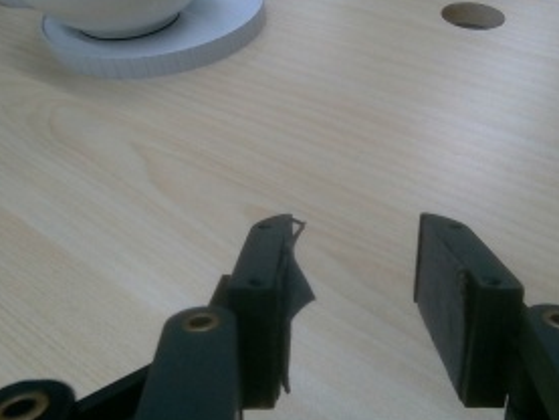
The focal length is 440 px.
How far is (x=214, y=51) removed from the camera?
0.304m

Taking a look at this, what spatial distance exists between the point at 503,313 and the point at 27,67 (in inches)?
14.00

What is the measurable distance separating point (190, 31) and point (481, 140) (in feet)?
0.677

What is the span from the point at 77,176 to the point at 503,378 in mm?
229

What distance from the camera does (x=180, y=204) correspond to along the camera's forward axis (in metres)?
0.221

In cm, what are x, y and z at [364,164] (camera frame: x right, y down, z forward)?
(4.5, -2.4, 22.6)

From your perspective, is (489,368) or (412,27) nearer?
(489,368)

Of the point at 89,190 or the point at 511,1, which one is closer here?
the point at 89,190

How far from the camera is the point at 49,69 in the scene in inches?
12.70

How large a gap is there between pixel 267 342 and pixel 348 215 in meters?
0.137

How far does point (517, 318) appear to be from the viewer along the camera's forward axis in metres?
0.070

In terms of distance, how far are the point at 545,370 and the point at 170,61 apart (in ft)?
0.944

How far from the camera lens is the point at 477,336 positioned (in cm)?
7.2

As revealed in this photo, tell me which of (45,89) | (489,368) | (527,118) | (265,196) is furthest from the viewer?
(45,89)

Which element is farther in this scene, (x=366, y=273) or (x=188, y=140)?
(x=188, y=140)

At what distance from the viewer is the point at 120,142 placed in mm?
259

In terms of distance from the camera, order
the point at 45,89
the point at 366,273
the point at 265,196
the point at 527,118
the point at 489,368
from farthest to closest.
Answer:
the point at 45,89 > the point at 527,118 > the point at 265,196 > the point at 366,273 > the point at 489,368

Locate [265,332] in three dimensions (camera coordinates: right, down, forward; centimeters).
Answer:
(-0.2, 2.1, 7.4)

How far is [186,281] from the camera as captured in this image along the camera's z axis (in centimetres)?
19.0

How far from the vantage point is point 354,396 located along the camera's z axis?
150 millimetres

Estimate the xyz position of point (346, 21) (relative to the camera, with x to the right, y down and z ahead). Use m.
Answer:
(0.051, -0.143, 0.332)

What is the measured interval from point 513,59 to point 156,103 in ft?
0.764

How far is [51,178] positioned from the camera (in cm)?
24.4
